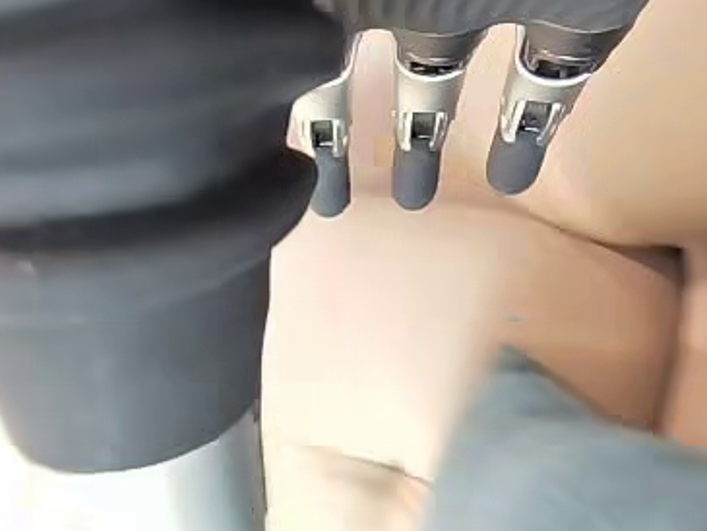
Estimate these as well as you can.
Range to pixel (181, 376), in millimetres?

About 67 millimetres.

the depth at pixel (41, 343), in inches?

About 2.3 inches.

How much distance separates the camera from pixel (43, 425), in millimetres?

About 62 millimetres.

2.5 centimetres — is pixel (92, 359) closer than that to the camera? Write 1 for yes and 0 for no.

0

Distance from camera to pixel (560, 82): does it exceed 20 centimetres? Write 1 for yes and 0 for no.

0

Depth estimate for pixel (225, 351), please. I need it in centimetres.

About 7.2 centimetres.

